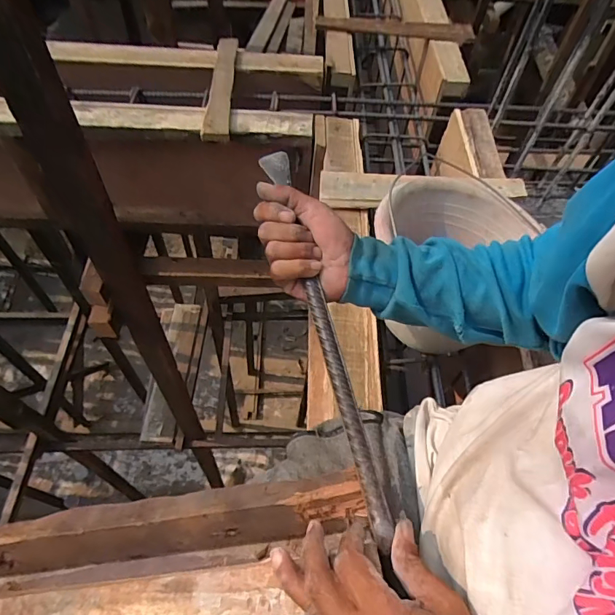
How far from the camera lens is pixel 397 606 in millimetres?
265

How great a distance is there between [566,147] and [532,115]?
0.424 ft

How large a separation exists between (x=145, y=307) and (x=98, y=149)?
440 millimetres

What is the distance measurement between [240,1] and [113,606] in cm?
267.1

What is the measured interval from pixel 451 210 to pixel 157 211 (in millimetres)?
769

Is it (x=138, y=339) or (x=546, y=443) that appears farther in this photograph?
(x=138, y=339)

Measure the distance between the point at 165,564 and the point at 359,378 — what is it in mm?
323

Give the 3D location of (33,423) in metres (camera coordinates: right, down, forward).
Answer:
(-1.113, 0.473, 1.784)

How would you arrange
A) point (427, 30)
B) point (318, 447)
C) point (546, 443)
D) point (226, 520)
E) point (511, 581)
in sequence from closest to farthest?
point (511, 581) < point (546, 443) < point (226, 520) < point (318, 447) < point (427, 30)

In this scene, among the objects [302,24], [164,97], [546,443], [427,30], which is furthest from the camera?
[302,24]

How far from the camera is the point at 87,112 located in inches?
35.18

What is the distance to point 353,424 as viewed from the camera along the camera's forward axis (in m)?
0.368

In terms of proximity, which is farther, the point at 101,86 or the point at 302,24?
the point at 302,24

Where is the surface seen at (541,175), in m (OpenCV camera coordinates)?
(0.616, -0.349, 1.156)

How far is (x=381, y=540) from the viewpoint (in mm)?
326

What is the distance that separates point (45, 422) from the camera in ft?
6.021

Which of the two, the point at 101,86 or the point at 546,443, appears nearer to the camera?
the point at 546,443

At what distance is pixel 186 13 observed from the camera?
2215 millimetres

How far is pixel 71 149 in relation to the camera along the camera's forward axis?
0.735 m

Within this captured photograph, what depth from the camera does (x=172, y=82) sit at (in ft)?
3.397

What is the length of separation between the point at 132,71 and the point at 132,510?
1.019 metres

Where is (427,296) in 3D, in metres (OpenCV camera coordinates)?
(0.113, -0.011, 0.412)

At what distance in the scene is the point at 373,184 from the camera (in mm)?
794
